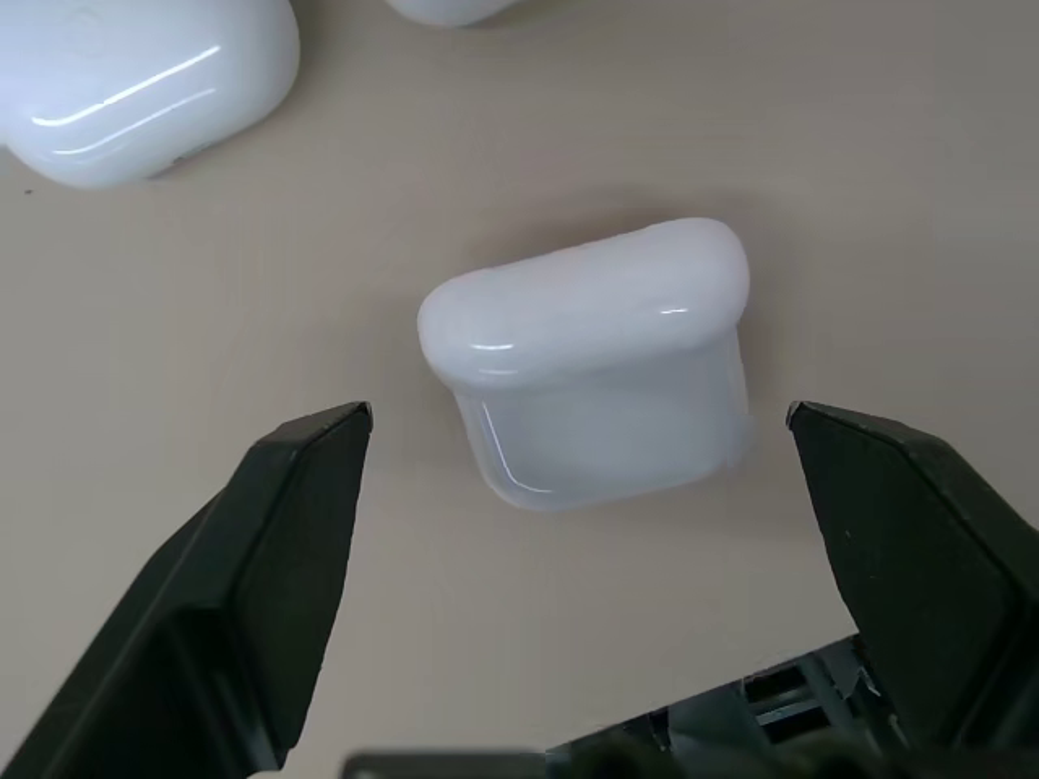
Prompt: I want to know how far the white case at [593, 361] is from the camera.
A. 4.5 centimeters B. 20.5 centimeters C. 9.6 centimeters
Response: C

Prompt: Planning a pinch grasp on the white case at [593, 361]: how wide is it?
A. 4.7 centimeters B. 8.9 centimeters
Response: A

